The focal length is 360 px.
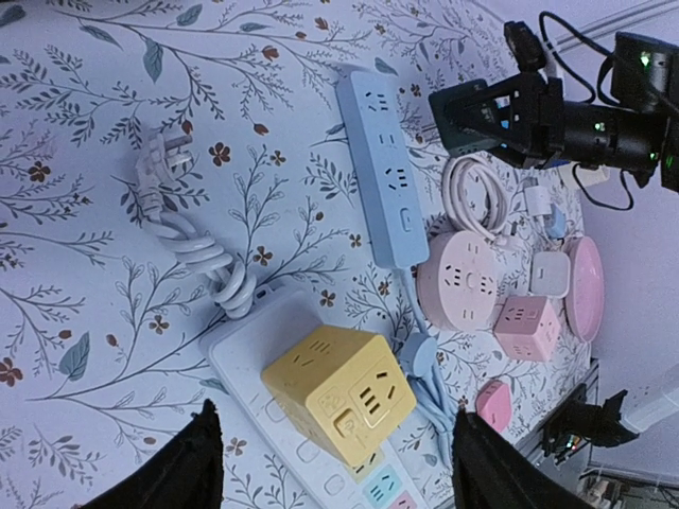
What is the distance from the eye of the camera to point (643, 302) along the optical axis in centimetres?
56.3

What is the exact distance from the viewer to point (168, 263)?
21.7 cm

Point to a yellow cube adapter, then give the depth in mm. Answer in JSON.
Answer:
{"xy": [340, 395], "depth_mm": 175}

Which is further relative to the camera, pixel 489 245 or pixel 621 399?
pixel 621 399

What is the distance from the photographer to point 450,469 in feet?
1.122

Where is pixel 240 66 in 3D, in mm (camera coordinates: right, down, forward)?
(-76, -146, 255)

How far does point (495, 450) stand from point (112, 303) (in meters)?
0.216

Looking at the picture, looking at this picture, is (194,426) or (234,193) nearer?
(194,426)

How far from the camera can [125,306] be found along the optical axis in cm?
19.8

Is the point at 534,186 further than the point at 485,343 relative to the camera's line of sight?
Yes

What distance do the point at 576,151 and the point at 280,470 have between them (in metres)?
0.356

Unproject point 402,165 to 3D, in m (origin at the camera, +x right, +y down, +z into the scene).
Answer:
(0.057, -0.072, 0.301)

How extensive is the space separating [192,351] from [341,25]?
0.324m

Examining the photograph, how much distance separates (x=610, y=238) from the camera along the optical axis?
614mm

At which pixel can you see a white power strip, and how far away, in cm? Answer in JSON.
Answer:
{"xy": [260, 355], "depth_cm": 21.4}

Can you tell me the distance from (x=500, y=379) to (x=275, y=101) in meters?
0.406

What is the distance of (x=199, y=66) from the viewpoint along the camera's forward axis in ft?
0.776

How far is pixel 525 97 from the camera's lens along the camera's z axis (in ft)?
0.803

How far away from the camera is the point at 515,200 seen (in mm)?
461
